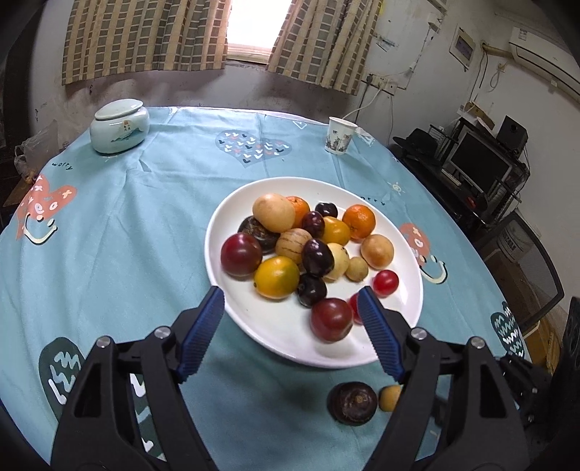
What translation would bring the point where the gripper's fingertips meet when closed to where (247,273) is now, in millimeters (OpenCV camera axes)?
(-38, 5, 68)

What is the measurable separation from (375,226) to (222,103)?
1007 mm

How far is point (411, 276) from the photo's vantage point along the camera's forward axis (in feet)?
0.819

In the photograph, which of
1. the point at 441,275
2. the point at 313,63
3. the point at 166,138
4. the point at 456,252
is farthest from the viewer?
the point at 313,63

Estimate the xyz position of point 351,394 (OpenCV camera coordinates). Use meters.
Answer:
(0.051, 0.138, 0.144)

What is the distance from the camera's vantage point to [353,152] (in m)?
0.562

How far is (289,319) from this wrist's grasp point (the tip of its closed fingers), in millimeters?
82

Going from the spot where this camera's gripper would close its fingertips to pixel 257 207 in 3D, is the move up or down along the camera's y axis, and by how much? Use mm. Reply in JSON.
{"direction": "up", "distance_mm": 57}

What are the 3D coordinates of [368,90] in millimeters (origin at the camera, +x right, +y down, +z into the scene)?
(446, -789, 1022)

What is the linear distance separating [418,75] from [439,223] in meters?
1.206

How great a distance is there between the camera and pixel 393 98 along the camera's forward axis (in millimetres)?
1078

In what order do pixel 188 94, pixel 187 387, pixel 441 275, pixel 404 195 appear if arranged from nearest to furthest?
pixel 187 387
pixel 441 275
pixel 404 195
pixel 188 94

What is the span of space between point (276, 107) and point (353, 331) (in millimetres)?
1114

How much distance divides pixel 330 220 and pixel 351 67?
971 millimetres

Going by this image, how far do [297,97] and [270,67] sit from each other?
26.8 cm

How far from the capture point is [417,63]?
2.966 ft

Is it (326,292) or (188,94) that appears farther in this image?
(188,94)

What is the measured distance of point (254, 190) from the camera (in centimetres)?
28.2

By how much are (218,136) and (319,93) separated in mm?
826

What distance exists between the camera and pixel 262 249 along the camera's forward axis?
230 millimetres

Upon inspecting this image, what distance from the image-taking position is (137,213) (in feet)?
0.778

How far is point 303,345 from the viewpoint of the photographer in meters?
0.177

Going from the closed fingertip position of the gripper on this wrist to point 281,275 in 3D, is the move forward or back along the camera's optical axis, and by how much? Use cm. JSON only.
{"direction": "forward", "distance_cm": 6.0}

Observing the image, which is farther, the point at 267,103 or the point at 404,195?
the point at 267,103

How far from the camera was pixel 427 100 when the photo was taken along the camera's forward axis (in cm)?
109.1

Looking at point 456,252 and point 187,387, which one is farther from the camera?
point 456,252

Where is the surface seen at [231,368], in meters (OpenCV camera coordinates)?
(-0.048, 0.115, 0.154)
